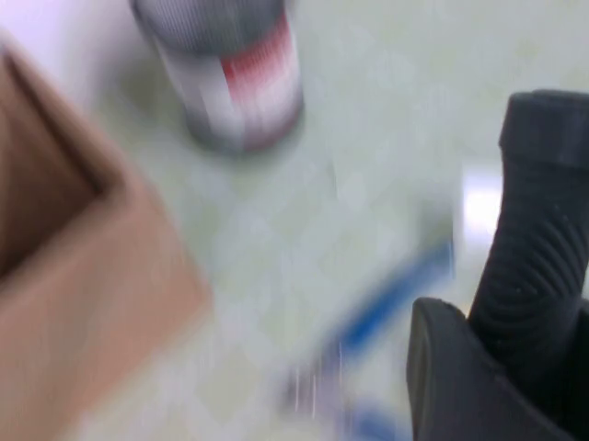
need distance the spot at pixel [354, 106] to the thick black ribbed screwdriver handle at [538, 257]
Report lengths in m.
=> 0.312 m
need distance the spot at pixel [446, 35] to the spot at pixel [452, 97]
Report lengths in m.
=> 0.054 m
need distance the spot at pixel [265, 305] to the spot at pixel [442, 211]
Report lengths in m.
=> 0.125 m
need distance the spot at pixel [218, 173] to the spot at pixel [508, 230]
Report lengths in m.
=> 0.302 m
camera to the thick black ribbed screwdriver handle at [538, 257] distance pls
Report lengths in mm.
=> 91 mm
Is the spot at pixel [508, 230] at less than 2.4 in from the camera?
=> No
